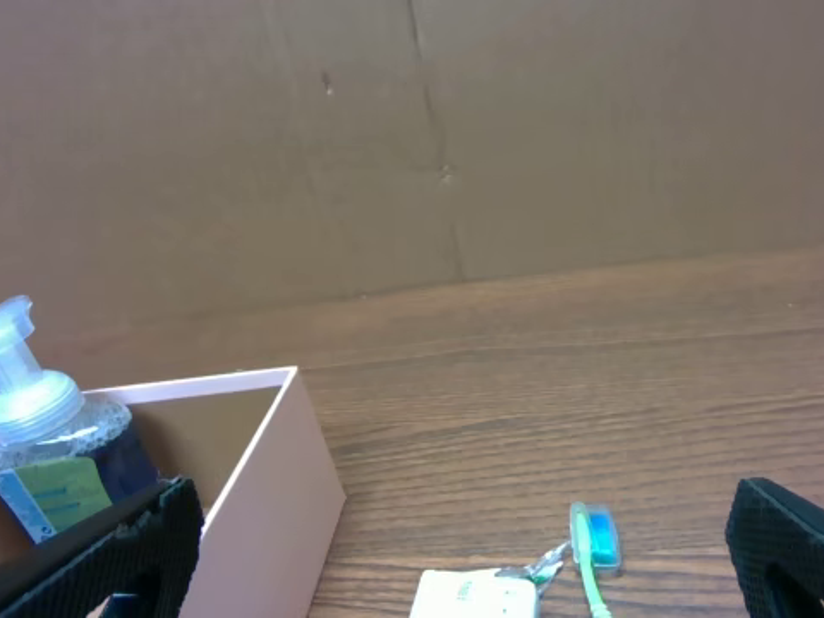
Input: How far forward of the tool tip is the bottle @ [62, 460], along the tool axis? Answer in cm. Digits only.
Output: 16.3
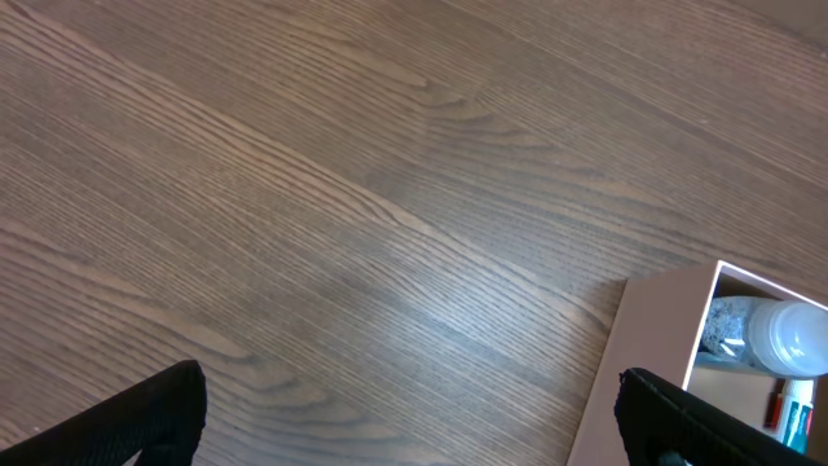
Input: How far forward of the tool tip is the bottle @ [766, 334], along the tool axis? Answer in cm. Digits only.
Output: 12.0
